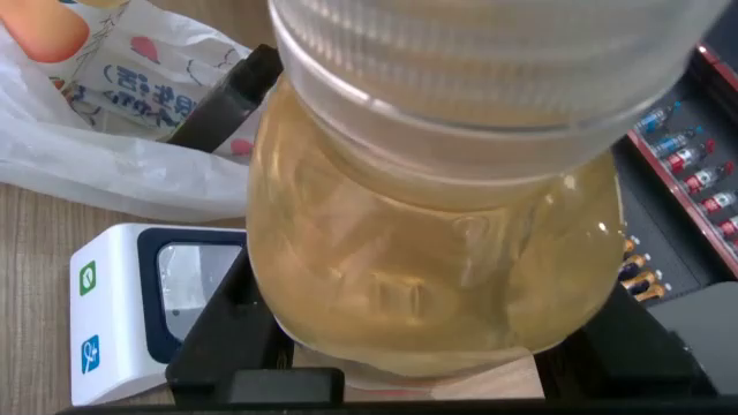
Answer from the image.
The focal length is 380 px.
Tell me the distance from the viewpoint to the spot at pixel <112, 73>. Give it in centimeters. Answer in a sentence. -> The depth of the spot at pixel <112, 73> is 34 cm.
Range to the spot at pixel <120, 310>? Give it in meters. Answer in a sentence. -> The camera is separated from the spot at pixel <120, 310> by 0.21 m.
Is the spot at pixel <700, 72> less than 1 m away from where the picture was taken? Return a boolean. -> False
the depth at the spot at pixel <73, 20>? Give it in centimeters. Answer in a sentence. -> The range from the camera to the spot at pixel <73, 20> is 21 cm.
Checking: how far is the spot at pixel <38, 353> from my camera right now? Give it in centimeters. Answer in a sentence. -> The spot at pixel <38, 353> appears at a camera distance of 21 cm.
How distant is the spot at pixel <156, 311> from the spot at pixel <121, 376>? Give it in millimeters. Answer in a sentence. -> The straight-line distance between the spot at pixel <121, 376> and the spot at pixel <156, 311> is 36 mm.
